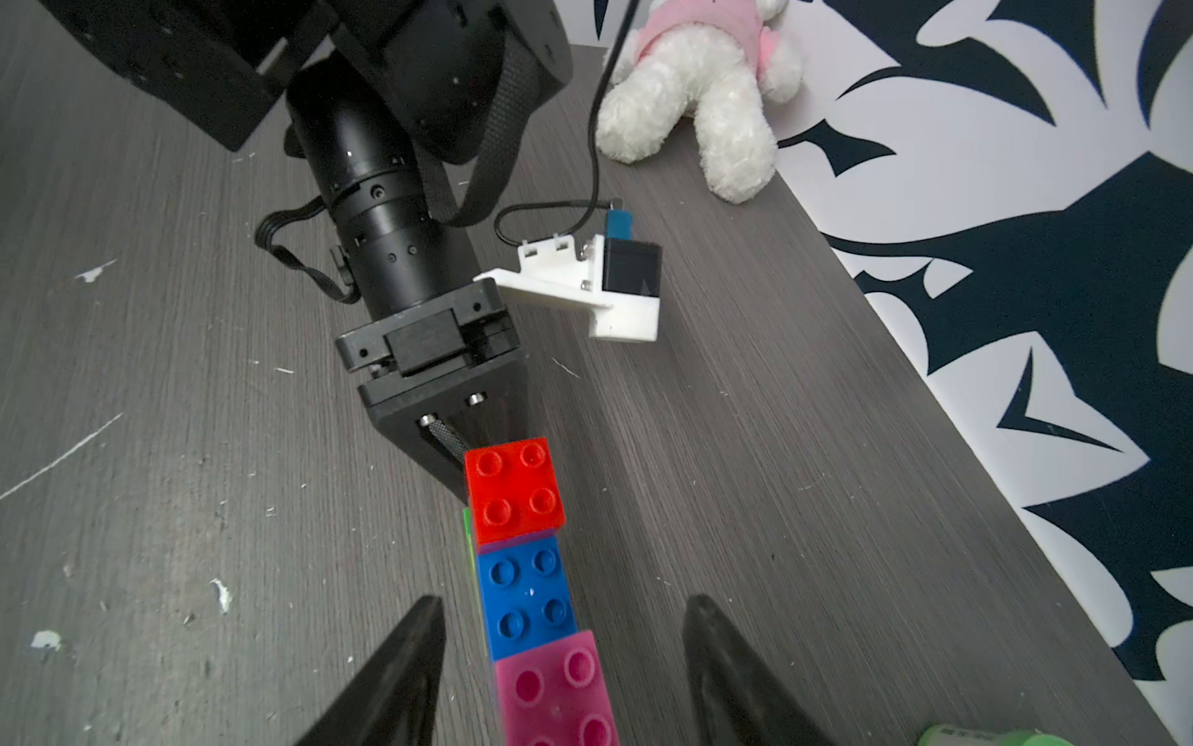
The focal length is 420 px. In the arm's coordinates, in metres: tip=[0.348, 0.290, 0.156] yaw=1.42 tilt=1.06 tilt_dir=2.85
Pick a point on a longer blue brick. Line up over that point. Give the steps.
Longer blue brick: pixel (525, 598)
Going straight down, the gripper lands at: (539, 633)
Gap right in the picture ≈ -0.006 m
Gap up in the picture ≈ 0.010 m
Picture right, in the arm's axes = (cos(yaw), sin(yaw)) = (cos(1.42), sin(1.42)) = (0.150, 0.989)
Picture up, in the arm's axes = (-sin(yaw), cos(yaw)) = (-0.989, 0.150)
Move = gap right × picture right + gap up × picture up = -0.006 × (0.150, 0.989) + 0.010 × (-0.989, 0.150) = (-0.011, -0.004) m
Target = tip + move = (0.348, 0.290) + (-0.011, -0.004) = (0.337, 0.286) m
Distance to move = √((-0.011)² + (-0.004)²) = 0.012 m
Lined up to begin with (within 0.02 m)? 0.012 < 0.02, so yes
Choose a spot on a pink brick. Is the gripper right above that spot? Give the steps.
Pink brick: pixel (554, 689)
Going straight down, the gripper lands at: (539, 633)
Gap right in the picture ≈ 0.003 m
Gap up in the picture ≈ -0.014 m
Picture right, in the arm's axes = (cos(yaw), sin(yaw)) = (cos(1.42), sin(1.42)) = (0.150, 0.989)
Picture up, in the arm's axes = (-sin(yaw), cos(yaw)) = (-0.989, 0.150)
Move = gap right × picture right + gap up × picture up = 0.003 × (0.150, 0.989) + (-0.014) × (-0.989, 0.150) = (0.014, 0.001) m
Target = tip + move = (0.348, 0.290) + (0.014, 0.001) = (0.362, 0.291) m
Distance to move = √(0.014² + 0.001²) = 0.014 m
Lined up (within 0.02 m)? 0.014 < 0.02, so yes
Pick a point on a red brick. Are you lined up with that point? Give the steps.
Red brick: pixel (514, 489)
Going straight down, the gripper lands at: (539, 633)
Gap right in the picture ≈ -0.014 m
Gap up in the picture ≈ 0.040 m
Picture right, in the arm's axes = (cos(yaw), sin(yaw)) = (cos(1.42), sin(1.42)) = (0.150, 0.989)
Picture up, in the arm's axes = (-sin(yaw), cos(yaw)) = (-0.989, 0.150)
Move = gap right × picture right + gap up × picture up = -0.014 × (0.150, 0.989) + 0.040 × (-0.989, 0.150) = (-0.042, -0.008) m
Target = tip + move = (0.348, 0.290) + (-0.042, -0.008) = (0.306, 0.282) m
Distance to move = √((-0.042)² + (-0.008)²) = 0.043 m
Lined up (within 0.02 m)? 0.043 ≥ 0.02, so no
